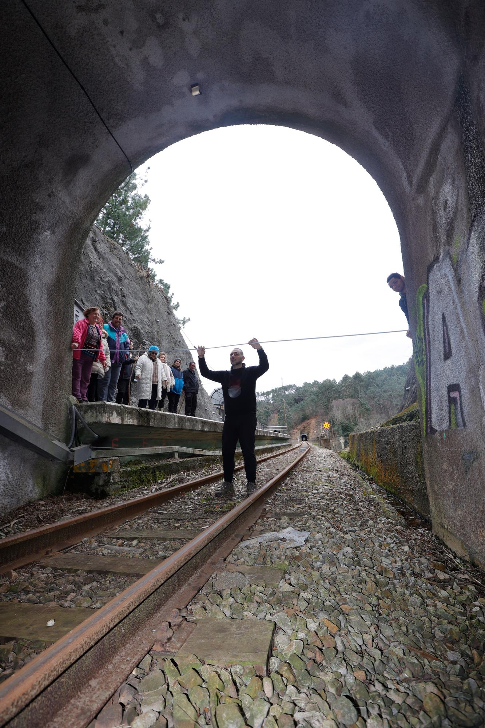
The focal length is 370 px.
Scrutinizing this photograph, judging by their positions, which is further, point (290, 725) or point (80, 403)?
point (80, 403)

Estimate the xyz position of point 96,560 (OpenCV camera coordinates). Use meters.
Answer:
(-1.08, 1.46, 2.72)

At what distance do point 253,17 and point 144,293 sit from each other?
62.7 feet

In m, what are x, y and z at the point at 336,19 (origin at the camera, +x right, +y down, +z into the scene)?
(0.78, -2.86, 3.05)

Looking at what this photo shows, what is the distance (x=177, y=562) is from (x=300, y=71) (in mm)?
4526

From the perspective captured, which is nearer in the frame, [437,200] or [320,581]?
[320,581]

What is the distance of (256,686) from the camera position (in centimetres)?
135

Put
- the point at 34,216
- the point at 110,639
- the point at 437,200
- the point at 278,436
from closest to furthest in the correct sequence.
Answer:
the point at 110,639, the point at 437,200, the point at 34,216, the point at 278,436

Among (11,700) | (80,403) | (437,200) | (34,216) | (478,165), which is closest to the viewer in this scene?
(11,700)

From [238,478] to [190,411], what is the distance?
15.2 feet

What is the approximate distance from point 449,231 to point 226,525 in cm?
287

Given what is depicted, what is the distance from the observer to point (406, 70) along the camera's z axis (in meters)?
2.80

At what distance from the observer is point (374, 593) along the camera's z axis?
6.96ft

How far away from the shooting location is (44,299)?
16.2 feet

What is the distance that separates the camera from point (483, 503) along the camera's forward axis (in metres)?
2.28

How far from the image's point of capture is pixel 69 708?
1211 mm

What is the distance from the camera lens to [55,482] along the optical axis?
4984mm

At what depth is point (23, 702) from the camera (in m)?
1.07

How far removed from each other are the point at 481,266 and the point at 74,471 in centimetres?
518

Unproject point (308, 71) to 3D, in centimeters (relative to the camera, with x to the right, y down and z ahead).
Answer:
(66, -292, 366)

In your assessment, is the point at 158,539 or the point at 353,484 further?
the point at 353,484

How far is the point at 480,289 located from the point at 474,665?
72.7 inches

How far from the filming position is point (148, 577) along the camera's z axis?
1.99 meters
